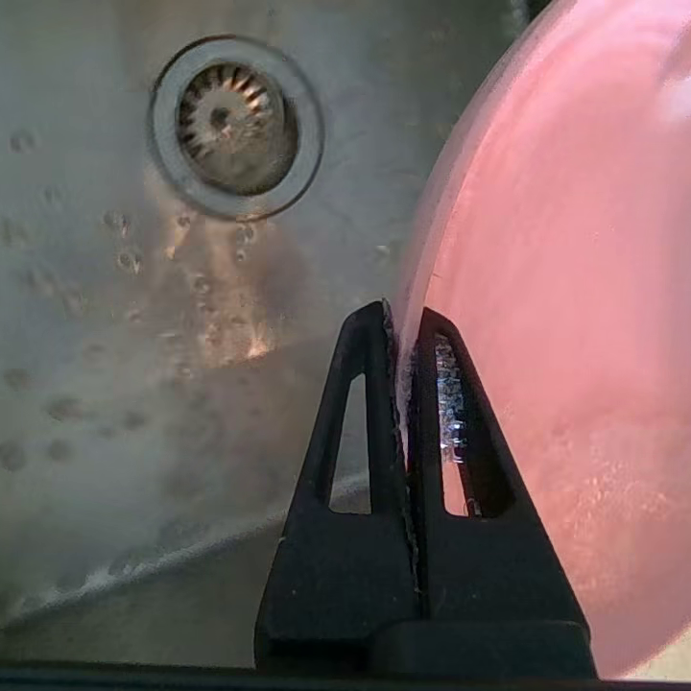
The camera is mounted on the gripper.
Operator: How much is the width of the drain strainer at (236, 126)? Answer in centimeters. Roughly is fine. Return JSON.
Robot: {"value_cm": 11}
